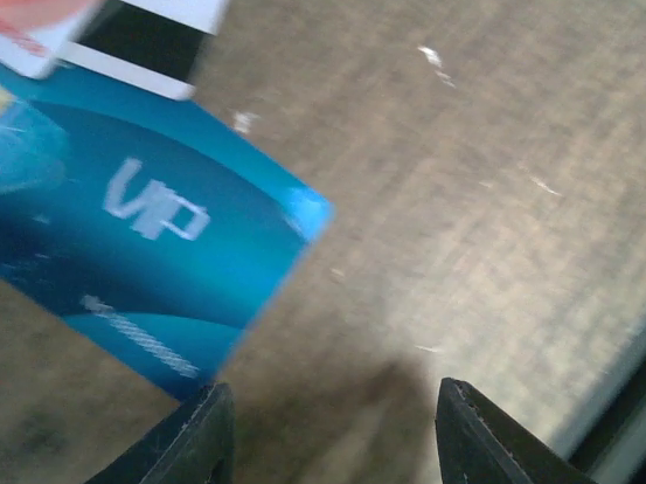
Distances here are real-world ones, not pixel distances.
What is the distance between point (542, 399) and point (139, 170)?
0.11m

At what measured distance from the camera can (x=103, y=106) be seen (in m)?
0.10

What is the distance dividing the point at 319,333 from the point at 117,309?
4.3 cm

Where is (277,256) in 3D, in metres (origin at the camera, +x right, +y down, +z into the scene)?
(-0.010, 0.003, 0.101)

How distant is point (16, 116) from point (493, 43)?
11.0 centimetres

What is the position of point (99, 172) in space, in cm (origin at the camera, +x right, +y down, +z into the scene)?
(-4.8, -1.5, 9.9)

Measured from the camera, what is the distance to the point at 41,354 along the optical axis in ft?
0.31

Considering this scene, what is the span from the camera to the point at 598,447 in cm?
10.6

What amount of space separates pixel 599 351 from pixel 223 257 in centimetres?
9.2

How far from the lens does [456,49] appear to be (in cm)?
11.0

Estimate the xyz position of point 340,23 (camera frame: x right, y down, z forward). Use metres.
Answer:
(0.004, -0.051, 0.107)

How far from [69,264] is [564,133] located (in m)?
0.12

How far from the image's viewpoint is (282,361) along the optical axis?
0.10 m

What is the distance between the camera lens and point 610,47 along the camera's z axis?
0.377ft

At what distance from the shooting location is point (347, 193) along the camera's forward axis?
105mm

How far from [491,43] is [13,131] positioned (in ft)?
0.36

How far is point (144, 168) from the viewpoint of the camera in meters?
0.10

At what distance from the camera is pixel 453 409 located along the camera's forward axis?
79 mm
